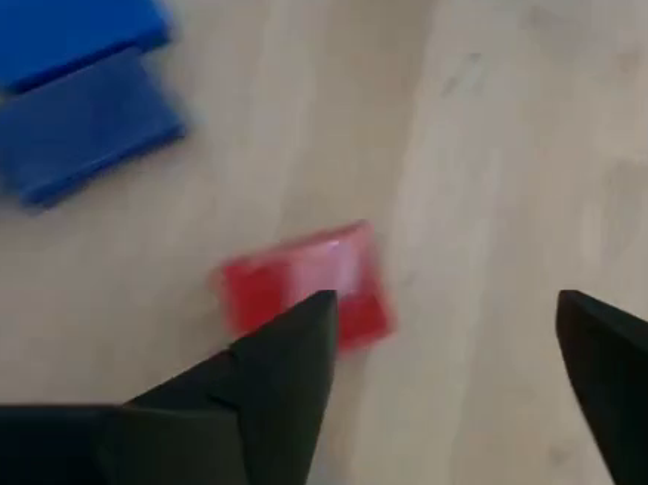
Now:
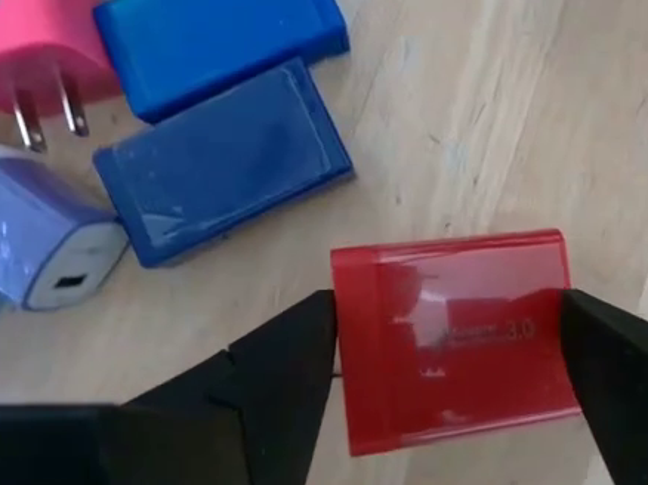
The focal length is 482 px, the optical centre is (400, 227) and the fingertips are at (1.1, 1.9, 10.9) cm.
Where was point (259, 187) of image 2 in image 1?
[112, 142]
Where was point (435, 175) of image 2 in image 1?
[249, 137]
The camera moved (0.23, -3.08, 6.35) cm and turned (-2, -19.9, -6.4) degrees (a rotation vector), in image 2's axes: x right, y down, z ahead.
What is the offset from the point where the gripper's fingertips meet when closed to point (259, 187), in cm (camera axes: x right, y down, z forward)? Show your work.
Same point in image 1: (112, 142)
Lens distortion: small
Corrected for the turn = (112, 142) rotated by (2, 19.9, 6.4) degrees = (316, 117)
Parallax in y = 117 − 187 = -70 px
Pixels from centre = 117 − 227 = -110 px
Depth = (focal length × move down − pixels from centre × move ahead) / parallax = (482 × (-3.08) − (-110) × 6.35) / (-70) = (-1484.56 − (-698.5)) / (-70) = -786.06 / (-70) = 11.2 cm
Right of the camera = (x − centre x) × depth / focal length = (259 − 400) × 11.2 / 482 = -3.3 cm
Down from the camera = (y − centre y) × depth / focal length = (187 − 227) × 11.2 / 482 = -0.9 cm
From the fingertips = (right, down, depth) − fingertips = (-3.3, -0.9, 11.2) − (1.1, 1.9, 10.9) = (-4.4, -2.8, 0.3) cm
Between the fingers? no
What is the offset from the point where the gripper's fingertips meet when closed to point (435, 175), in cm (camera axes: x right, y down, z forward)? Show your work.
Same point in image 1: (249, 137)
Lens distortion: small
Corrected for the turn = (249, 137) rotated by (2, 19.9, 6.4) degrees = (432, 117)
Parallax in y = 117 − 175 = -58 px
Pixels from centre = 117 − 227 = -110 px
Depth = (focal length × move down − pixels from centre × move ahead) / parallax = (482 × (-3.08) − (-110) × 6.35) / (-58) = (-1484.56 − (-698.5)) / (-58) = -786.06 / (-58) = 13.6 cm
Right of the camera = (x − centre x) × depth / focal length = (435 − 400) × 13.6 / 482 = 1.0 cm
Down from the camera = (y − centre y) × depth / focal length = (175 − 227) × 13.6 / 482 = -1.5 cm
From the fingertips = (right, down, depth) − fingertips = (1.0, -1.5, 13.6) − (1.1, 1.9, 10.9) = (-0.1, -3.4, 2.7) cm
Between the fingers? no
